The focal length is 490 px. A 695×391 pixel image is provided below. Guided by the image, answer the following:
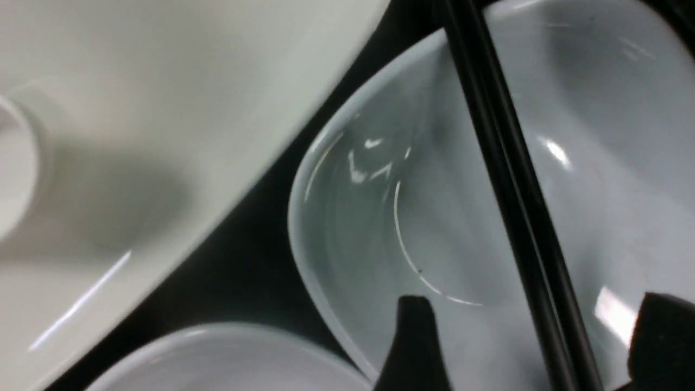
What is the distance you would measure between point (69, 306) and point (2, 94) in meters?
0.072

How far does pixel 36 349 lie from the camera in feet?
0.537

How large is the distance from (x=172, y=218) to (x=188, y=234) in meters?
0.015

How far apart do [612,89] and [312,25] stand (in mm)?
92

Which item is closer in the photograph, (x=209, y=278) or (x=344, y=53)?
(x=344, y=53)

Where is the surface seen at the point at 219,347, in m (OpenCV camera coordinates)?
(-0.045, 0.047, 0.161)

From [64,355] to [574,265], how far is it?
0.178 meters

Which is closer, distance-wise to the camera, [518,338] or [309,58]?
[309,58]

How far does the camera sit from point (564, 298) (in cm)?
14.9

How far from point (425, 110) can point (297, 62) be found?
45mm

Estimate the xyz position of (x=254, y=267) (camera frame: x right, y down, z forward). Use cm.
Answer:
(-3.5, 2.2, 17.1)

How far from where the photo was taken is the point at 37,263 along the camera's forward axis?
17.5cm

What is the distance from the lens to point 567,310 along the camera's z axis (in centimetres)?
14.9

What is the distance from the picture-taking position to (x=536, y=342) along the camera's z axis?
182mm

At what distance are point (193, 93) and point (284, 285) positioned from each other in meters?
0.071

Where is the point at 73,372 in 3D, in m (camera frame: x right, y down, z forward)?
(-0.102, 0.060, 0.177)

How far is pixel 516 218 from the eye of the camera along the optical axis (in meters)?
0.143

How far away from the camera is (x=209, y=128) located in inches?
6.46

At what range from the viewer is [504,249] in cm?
18.0

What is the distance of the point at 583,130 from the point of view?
0.162 m

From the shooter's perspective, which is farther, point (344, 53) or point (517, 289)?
point (517, 289)
